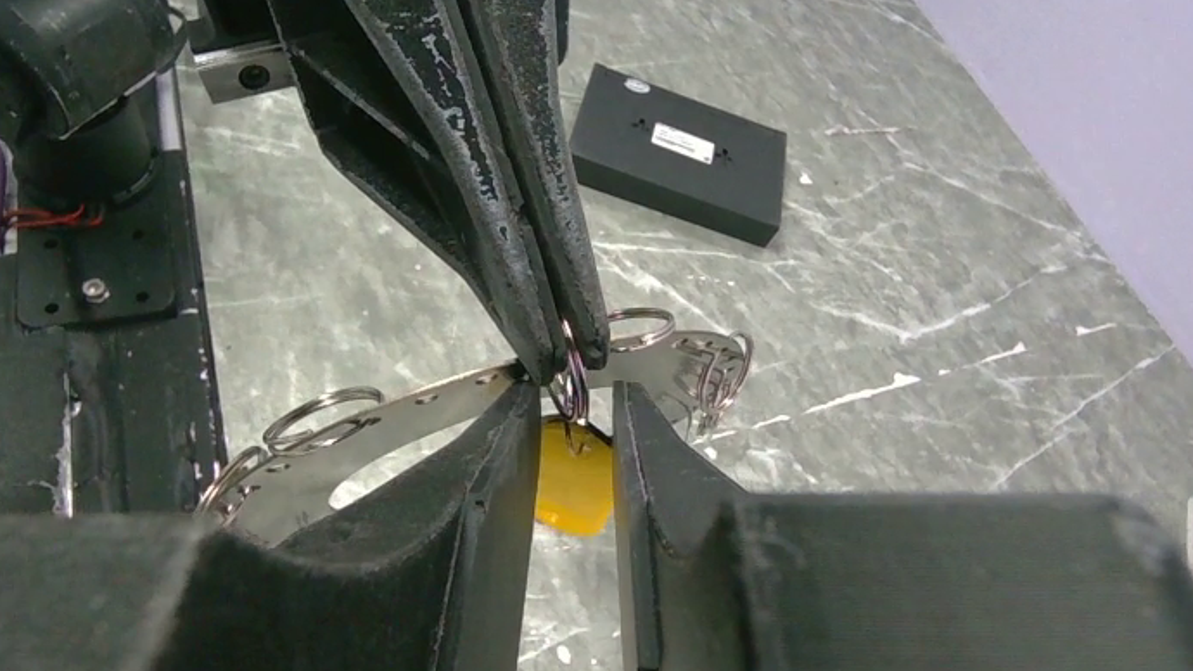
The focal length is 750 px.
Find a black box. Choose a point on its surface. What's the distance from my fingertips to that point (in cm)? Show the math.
Where the fingertips would meet: pixel (577, 399), depth ≈ 14.9 cm
Black box: pixel (676, 156), depth ≈ 53.5 cm
Ahead = object depth - fingertip depth = 53.5 - 14.9 = 38.6 cm
Right of the fingertips ≈ 5.6 cm
Down from the fingertips ≈ -12.4 cm
Straight-line distance = sqrt(ahead^2 + right^2 + down^2) = sqrt(38.6^2 + 5.6^2 + (-12.4)^2) = 40.9 cm
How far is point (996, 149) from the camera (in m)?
0.693
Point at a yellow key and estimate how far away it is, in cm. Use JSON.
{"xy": [574, 476], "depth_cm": 14.8}
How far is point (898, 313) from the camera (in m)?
0.549
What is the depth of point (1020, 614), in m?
0.031
